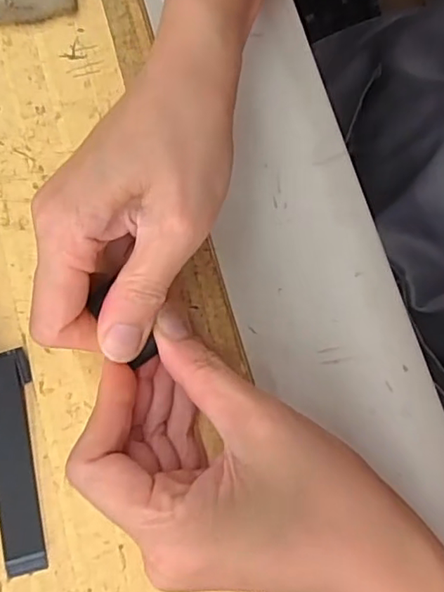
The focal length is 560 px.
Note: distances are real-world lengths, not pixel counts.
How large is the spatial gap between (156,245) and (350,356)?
0.126 meters

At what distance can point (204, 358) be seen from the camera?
0.731 ft

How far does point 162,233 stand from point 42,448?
12.3cm

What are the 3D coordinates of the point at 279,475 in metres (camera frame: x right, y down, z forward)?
(0.019, 0.060, 0.202)

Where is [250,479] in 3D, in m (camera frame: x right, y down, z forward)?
(0.009, 0.062, 0.202)

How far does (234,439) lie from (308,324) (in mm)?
92

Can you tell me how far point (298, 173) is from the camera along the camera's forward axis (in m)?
0.294

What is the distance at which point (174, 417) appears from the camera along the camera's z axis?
0.796 feet

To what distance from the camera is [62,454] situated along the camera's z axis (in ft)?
0.846

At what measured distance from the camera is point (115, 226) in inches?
8.27

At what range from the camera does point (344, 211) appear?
29.1cm

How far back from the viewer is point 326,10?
41.90 inches

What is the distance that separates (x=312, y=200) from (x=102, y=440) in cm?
16.1

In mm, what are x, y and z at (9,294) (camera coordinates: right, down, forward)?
(-102, -2, 264)

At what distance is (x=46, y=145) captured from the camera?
273mm

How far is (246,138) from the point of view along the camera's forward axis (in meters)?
0.293

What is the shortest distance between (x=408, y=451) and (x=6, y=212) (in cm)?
22.5

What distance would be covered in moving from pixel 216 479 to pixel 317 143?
18.2 centimetres
